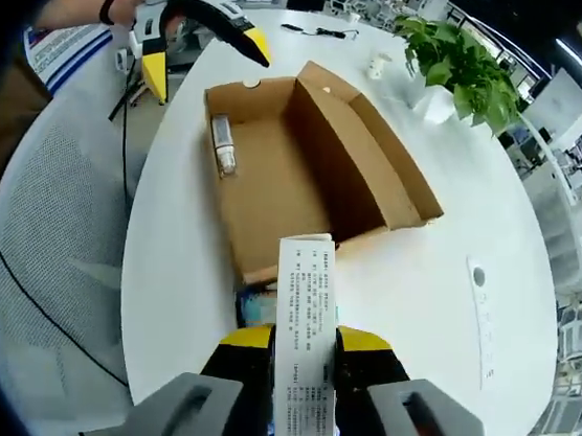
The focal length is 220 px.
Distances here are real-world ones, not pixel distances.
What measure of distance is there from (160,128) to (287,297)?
417 mm

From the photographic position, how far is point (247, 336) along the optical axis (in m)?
0.086

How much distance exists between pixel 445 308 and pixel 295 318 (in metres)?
0.316

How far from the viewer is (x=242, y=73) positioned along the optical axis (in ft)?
1.499

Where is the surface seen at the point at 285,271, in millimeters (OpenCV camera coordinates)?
(-3, 25, 100)

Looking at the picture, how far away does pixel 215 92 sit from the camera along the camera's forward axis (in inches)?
11.49

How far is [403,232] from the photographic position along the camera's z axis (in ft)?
1.038

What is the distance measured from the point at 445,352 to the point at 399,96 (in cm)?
64.4

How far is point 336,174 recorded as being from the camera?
0.292m

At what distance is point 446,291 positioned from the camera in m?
0.281

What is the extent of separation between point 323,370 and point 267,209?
0.239m

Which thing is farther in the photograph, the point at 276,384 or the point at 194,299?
the point at 194,299

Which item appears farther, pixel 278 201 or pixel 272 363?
pixel 278 201

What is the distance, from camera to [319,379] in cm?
7.7

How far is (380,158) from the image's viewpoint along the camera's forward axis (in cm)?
33.3

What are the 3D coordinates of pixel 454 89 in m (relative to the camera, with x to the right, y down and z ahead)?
(0.340, -0.281, 0.312)

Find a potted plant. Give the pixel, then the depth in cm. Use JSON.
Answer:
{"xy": [462, 66], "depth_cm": 29.2}

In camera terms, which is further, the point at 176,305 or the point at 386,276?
the point at 386,276

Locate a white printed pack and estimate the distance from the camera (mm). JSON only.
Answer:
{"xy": [305, 341], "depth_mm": 85}
